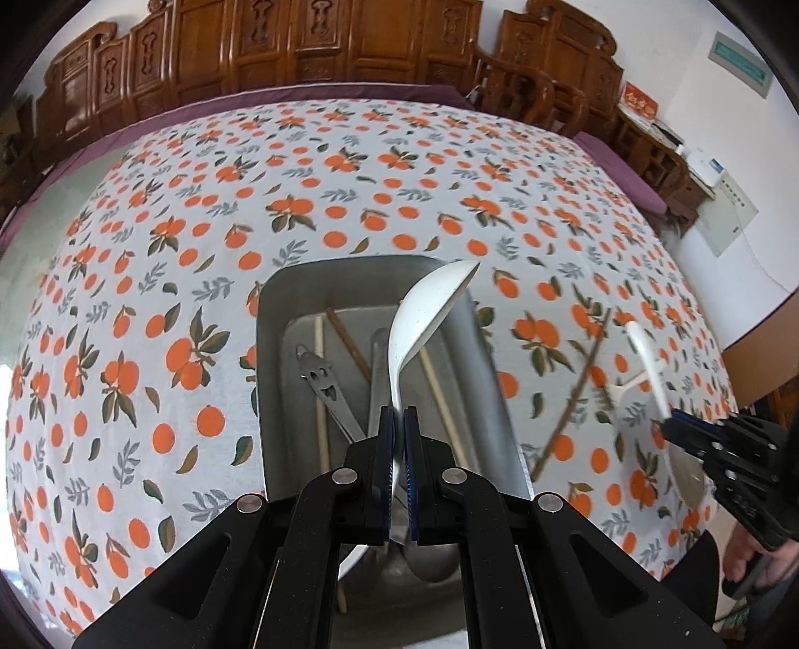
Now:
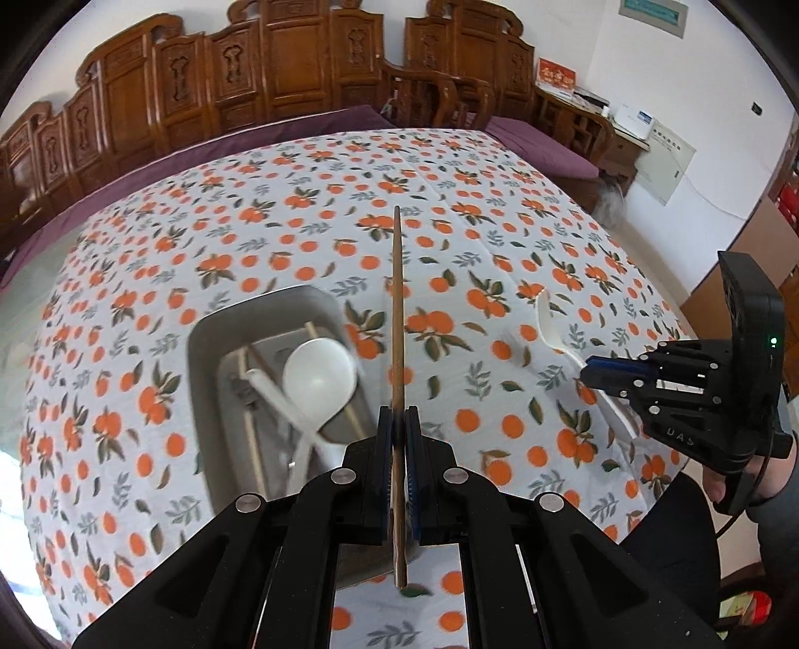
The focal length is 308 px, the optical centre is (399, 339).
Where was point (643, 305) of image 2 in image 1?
[706, 358]
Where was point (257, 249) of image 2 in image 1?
[345, 201]
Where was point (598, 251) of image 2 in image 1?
[675, 292]
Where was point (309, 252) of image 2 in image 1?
[409, 219]
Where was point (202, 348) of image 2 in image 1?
[273, 304]
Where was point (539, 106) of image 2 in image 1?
[618, 128]
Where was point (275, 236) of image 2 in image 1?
[368, 192]
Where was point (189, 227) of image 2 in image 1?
[260, 162]
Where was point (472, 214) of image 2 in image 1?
[573, 224]
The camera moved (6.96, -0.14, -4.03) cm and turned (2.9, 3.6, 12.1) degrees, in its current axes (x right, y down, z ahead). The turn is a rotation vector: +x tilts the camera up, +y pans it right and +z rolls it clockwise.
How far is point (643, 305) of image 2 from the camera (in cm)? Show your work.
Match in image 1: (706, 358)
Lens distortion: too large to triangulate
Estimated depth: about 35.0 cm
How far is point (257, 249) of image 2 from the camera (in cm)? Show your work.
Match in image 1: (345, 201)
Lens distortion: too large to triangulate
Estimated depth: about 32.6 cm
